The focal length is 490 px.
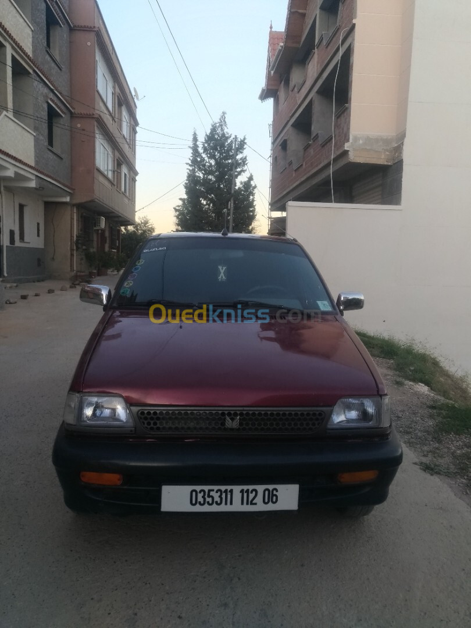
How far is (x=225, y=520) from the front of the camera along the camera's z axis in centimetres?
279

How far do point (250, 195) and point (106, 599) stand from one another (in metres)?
41.8

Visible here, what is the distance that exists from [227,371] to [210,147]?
4280cm

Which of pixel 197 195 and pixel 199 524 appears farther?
pixel 197 195

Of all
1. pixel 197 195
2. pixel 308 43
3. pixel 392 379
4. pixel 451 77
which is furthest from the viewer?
pixel 197 195

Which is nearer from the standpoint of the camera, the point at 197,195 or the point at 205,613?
the point at 205,613

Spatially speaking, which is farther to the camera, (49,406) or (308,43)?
(308,43)

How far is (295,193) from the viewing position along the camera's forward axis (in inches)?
658

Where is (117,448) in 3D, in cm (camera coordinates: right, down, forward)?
(-53, 61, 224)

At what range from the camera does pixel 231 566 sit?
238 cm

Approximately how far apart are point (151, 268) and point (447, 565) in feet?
8.59

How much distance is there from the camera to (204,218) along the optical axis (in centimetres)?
4116

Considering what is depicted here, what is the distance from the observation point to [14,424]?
4.16 meters

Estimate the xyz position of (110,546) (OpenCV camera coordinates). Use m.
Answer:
(-0.64, 1.19, 2.52)

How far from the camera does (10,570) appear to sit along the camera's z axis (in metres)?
2.31

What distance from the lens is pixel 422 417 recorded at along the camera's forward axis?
462 centimetres

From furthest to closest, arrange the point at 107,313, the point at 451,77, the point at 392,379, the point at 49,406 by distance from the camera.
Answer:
the point at 451,77 > the point at 392,379 > the point at 49,406 > the point at 107,313

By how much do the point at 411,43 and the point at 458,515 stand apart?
31.0 feet

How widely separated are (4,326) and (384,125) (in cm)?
834

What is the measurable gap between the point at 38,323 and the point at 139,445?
7.77m

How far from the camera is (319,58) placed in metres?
13.3

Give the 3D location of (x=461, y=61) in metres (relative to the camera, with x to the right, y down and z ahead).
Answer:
(4.35, -4.85, 9.52)

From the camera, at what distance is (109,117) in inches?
817
